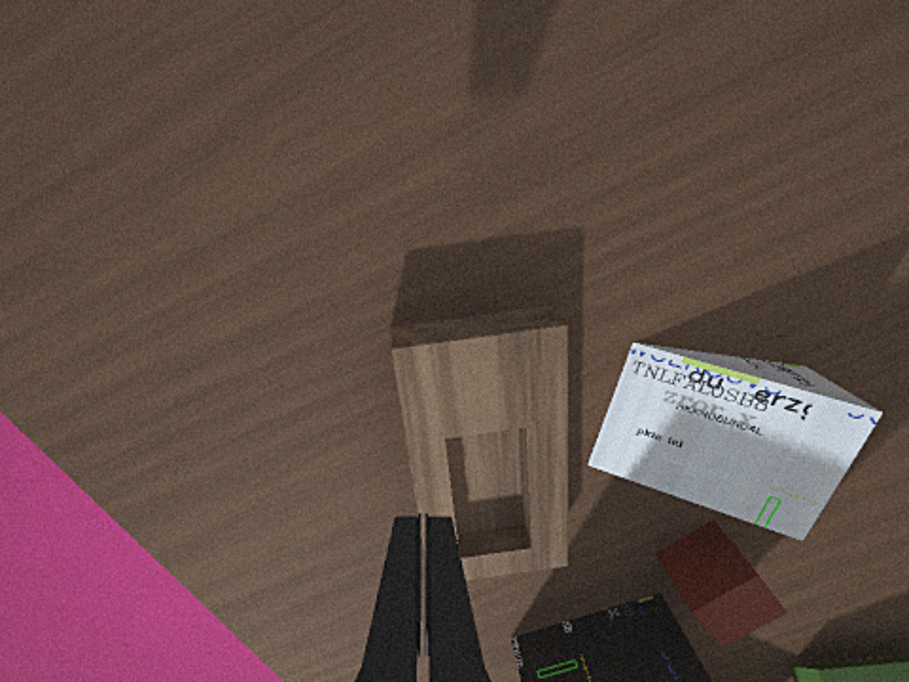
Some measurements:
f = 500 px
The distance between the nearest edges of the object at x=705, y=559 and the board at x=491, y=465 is 51 mm.
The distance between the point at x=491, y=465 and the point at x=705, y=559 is 106 mm.
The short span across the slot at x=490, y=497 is 29 mm.
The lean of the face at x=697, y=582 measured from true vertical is 0°.
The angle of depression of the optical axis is 65°.
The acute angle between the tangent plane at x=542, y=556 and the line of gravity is 90°.
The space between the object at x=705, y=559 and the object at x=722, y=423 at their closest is 22 mm.
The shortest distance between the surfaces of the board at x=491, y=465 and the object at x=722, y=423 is 14 mm.
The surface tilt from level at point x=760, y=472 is 25°.
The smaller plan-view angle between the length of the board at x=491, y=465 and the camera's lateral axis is 85°.
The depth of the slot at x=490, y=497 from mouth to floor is 13 mm.
